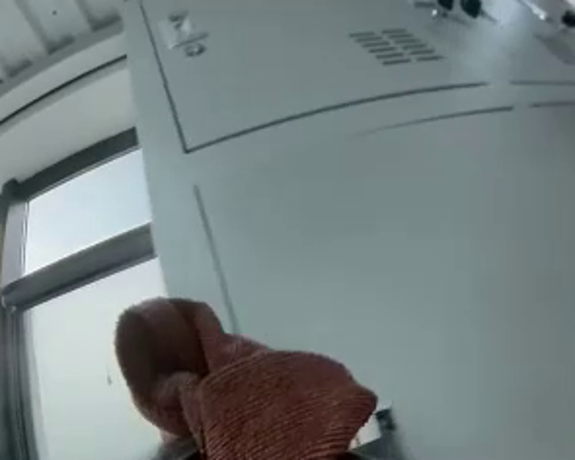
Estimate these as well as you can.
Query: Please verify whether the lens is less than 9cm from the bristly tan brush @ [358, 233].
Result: I don't see the bristly tan brush anywhere in the frame.
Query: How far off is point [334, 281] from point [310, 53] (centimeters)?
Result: 21.3cm.
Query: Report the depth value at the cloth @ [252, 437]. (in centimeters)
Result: 6.5cm.
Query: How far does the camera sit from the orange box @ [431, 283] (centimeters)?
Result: This photo doesn't show any orange box.
